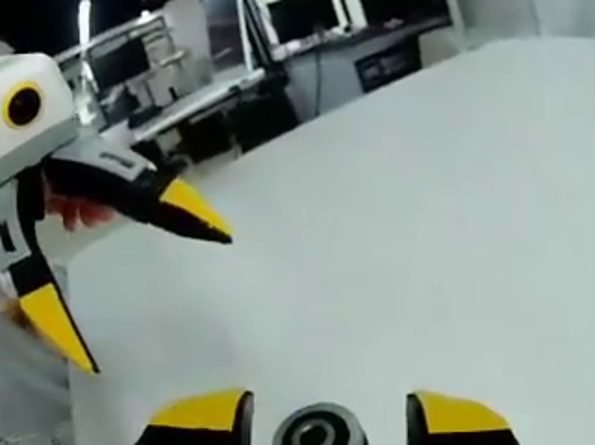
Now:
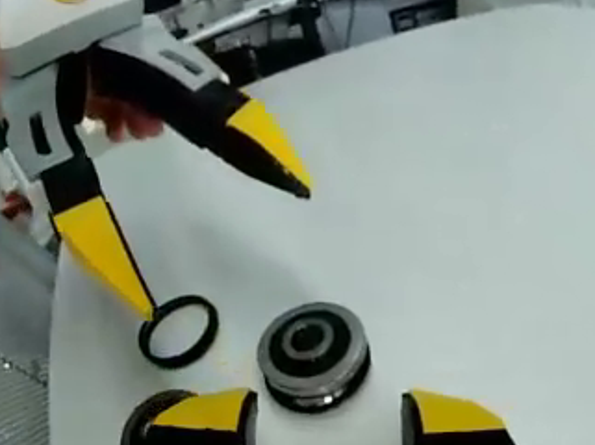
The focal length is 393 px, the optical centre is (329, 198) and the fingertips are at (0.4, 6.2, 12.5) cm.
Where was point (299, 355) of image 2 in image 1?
out of view
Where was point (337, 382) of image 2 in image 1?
out of view
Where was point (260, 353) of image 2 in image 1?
out of view
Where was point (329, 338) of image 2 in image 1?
[331, 436]
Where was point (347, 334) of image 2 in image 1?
[346, 432]
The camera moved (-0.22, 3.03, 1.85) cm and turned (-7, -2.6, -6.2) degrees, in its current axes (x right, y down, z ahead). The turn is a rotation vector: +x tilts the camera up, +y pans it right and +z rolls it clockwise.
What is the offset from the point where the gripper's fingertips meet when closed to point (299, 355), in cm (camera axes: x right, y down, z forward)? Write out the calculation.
Same point in image 1: out of view, so can't triangulate
Depth ≈ 13.4 cm
Right of the camera ≈ -1.1 cm
Down from the camera ≈ 5.7 cm
Offset = (right, down, depth) − fingertips = (-1.1, 5.7, 13.4) − (0.4, 6.2, 12.5) = (-1.5, -0.5, 0.9) cm
Between the fingers? maybe
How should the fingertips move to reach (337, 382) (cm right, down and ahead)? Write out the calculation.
Same point in image 1: out of view, so can't triangulate
Depth ≈ 12.7 cm
Right of the camera ≈ 0.3 cm
Down from the camera ≈ 6.5 cm
Offset = (right, down, depth) − fingertips = (0.3, 6.5, 12.7) − (0.4, 6.2, 12.5) = (-0.1, 0.3, 0.2) cm
Between the fingers? yes
